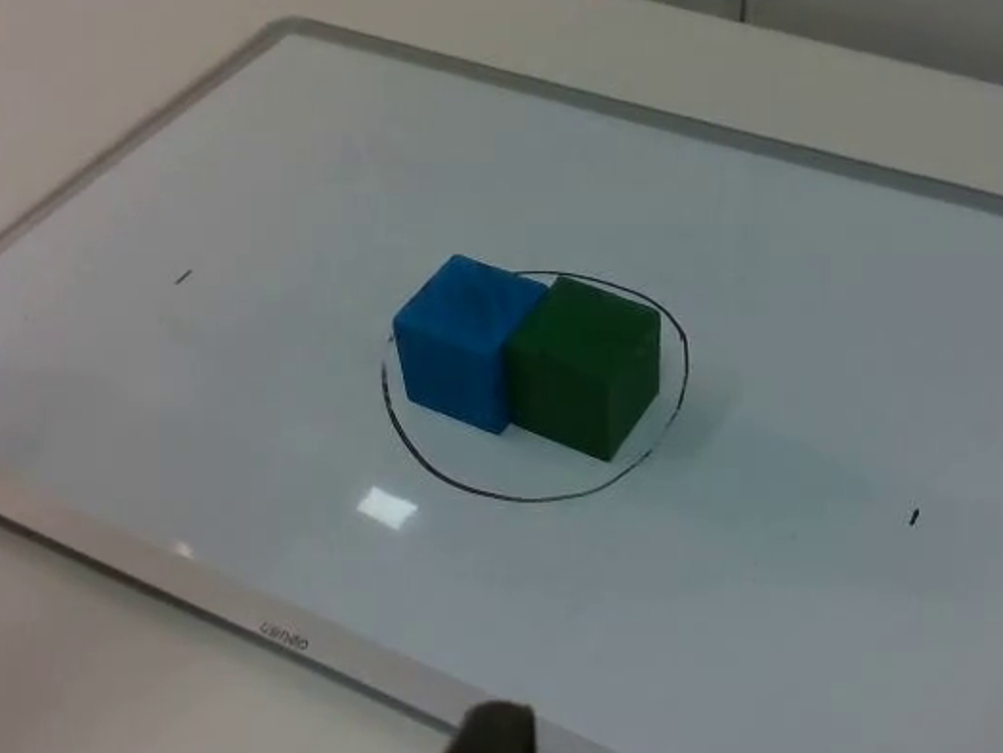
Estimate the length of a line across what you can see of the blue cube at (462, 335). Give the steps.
Actual span ~ 6.8 cm
Edges: (437, 412), (486, 265)
Span in pixels = sqrt((486 - 437)**2 + (412 - 265)**2) = 155 px
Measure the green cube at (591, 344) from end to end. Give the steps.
Actual span ~ 6.7 cm
Edges: (553, 438), (612, 293)
Span in pixels = sqrt((612 - 553)**2 + (438 - 293)**2) = 157 px
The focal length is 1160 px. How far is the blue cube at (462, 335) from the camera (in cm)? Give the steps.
Distance from the camera = focal length * actual span / span in pixels = 1160 * 6.8 / 155 = 50.9 cm
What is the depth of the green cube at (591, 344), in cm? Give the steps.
Distance from the camera = focal length * actual span / span in pixels = 1160 * 6.7 / 157 = 49.5 cm
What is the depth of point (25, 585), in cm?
47.4
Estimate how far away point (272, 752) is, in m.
0.42
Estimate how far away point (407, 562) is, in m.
0.47
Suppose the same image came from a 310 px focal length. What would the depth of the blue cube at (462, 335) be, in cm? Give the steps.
Distance from the camera = focal length * actual span / span in pixels = 310 * 6.8 / 155 = 13.6 cm
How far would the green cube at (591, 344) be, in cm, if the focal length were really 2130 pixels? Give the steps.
Distance from the camera = focal length * actual span / span in pixels = 2130 * 6.7 / 157 = 90.9 cm
